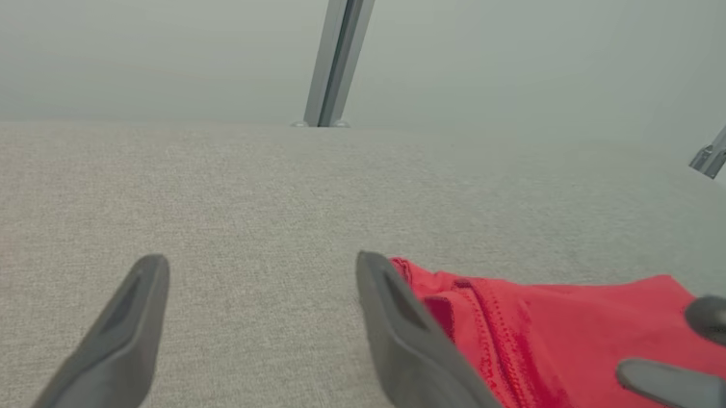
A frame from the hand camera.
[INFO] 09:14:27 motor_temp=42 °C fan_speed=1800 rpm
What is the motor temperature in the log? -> The logged motor temperature is 42 °C.
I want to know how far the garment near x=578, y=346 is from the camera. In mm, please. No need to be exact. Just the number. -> 215
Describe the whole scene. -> A crumpled red cloth with visible stitching lies at the lower right of a plain, speckled surface. Dark grey gripper fingers reach in from the bottom and right edges, out of focus. Behind the surface are metal posts and a pale grey-green background.
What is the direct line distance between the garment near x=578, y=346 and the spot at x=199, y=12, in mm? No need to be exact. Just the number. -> 574
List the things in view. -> Grey gripper fingers, a red piece of fabric, a speckled surface, metal posts and a pale backdrop.
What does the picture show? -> A robot gripper's grey fingers are over a flat, speckled grey-beige surface with a crumpled piece of red fabric on it.
